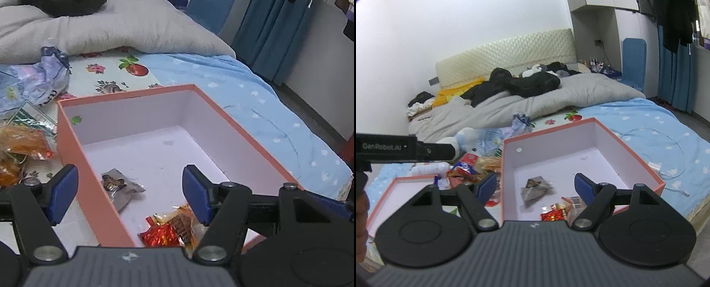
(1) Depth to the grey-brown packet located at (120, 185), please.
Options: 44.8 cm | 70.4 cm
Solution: 44.8 cm
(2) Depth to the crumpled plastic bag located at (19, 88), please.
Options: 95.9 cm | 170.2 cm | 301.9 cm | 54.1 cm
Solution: 54.1 cm
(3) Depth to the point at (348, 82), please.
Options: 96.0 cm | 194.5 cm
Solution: 194.5 cm
